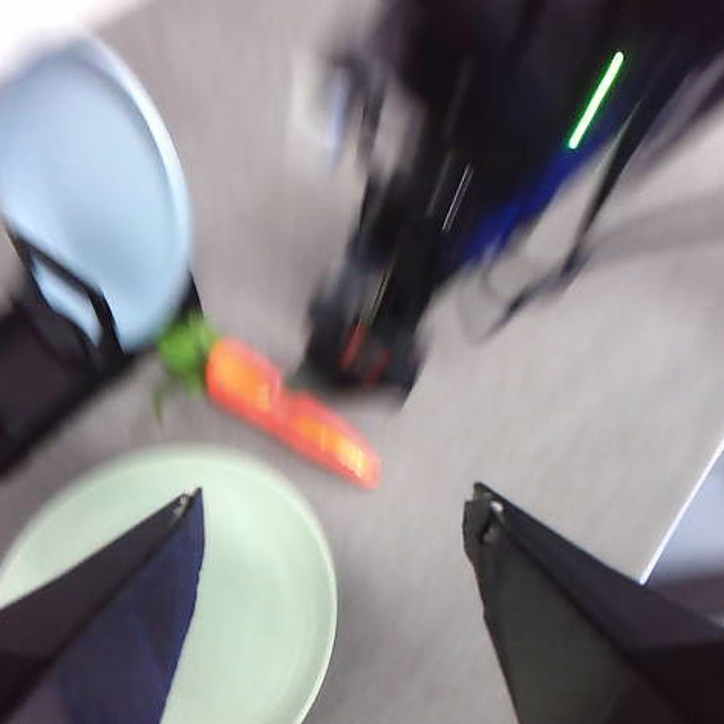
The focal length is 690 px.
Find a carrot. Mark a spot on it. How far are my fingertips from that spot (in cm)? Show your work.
Where the fingertips would meet: at (337, 508), depth ≈ 13.3 cm
Carrot: at (288, 414), depth ≈ 47.5 cm
Ahead = object depth − fingertip depth = 47.5 − 13.3 = 34.2 cm
Right of the fingertips ≈ -3.4 cm
Down from the fingertips ≈ 0.4 cm
Total distance = √(ahead² + right² + down²) = √(34.2² + (-3.4)² + 0.4²) = 34.4 cm
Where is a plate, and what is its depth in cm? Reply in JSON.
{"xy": [251, 582], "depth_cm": 42.5}
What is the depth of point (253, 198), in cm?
63.7
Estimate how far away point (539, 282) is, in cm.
56.5
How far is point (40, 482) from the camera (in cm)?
47.9
